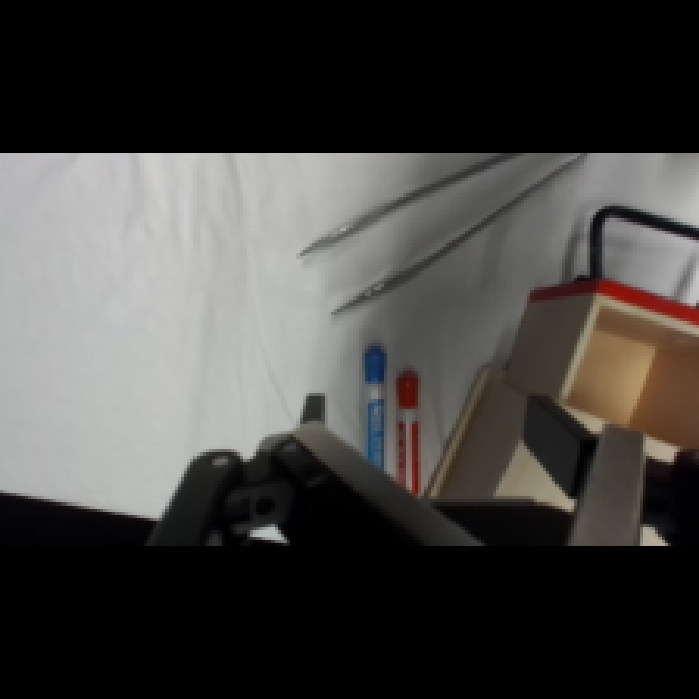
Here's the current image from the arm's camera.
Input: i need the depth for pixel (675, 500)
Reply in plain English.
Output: The depth is 4.0 in.
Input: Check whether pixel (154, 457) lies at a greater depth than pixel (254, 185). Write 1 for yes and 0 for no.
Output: 1
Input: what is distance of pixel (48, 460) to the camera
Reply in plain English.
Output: 13.8 in from the camera.
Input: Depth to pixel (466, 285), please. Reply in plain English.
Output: Estimated at 12.0 in.
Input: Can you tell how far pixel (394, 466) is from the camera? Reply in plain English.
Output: 13.1 in, roughly.
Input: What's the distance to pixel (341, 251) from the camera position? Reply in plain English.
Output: Roughly 12.0 in.
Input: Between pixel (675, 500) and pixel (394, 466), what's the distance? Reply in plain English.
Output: Just about 9.6 in.
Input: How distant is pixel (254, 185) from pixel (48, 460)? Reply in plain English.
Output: Estimated: 12.4 in.
